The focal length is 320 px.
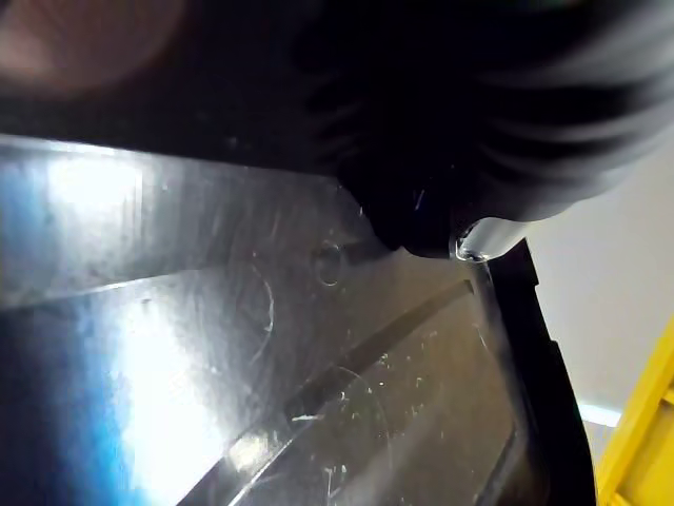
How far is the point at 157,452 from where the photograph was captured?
72 millimetres

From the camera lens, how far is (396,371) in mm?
109

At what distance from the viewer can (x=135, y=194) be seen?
2.43 inches

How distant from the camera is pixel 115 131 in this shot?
2.34 inches

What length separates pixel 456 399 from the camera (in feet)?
0.486

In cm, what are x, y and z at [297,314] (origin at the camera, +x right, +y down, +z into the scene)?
(-1.2, 1.3, 8.3)

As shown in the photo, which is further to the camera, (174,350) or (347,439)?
(347,439)

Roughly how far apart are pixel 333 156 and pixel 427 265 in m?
0.060

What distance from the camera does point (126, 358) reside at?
6.0 centimetres

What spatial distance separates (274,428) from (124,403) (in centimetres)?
3.2

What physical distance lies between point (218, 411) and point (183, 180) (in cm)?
5.4

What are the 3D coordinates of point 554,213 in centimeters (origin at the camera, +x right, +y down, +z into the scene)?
(5.5, -1.3, 8.4)

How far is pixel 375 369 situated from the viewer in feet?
0.328

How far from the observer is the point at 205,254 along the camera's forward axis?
2.69 inches

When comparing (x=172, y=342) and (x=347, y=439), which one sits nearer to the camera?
(x=172, y=342)

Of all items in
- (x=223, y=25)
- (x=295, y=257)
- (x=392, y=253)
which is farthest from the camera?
(x=392, y=253)

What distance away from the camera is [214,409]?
7.7 cm

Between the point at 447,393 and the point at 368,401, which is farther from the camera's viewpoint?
the point at 447,393

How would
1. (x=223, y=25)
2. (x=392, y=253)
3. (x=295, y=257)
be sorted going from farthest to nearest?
(x=392, y=253) → (x=295, y=257) → (x=223, y=25)

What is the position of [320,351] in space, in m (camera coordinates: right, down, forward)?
(-0.006, 0.023, 0.086)

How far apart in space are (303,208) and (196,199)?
2.9 cm

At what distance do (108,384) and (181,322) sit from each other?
0.049ft

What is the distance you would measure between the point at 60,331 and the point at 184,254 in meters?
0.023
